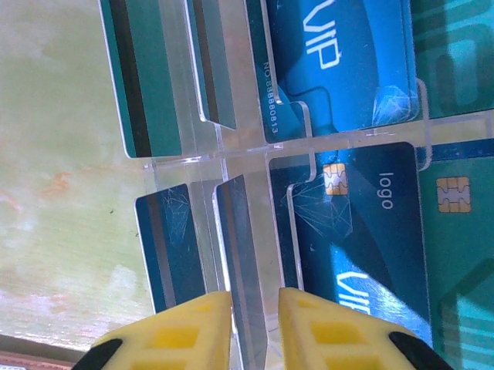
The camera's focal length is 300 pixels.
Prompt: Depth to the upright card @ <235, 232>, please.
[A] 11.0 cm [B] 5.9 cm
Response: A

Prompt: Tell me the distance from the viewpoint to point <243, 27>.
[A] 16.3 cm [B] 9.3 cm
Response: A

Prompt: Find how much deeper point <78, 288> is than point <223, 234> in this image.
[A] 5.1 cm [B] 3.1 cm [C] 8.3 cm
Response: A

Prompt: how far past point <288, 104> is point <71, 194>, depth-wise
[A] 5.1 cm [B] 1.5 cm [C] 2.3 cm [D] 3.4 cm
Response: D

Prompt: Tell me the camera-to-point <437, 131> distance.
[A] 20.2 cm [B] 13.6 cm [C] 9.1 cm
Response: C

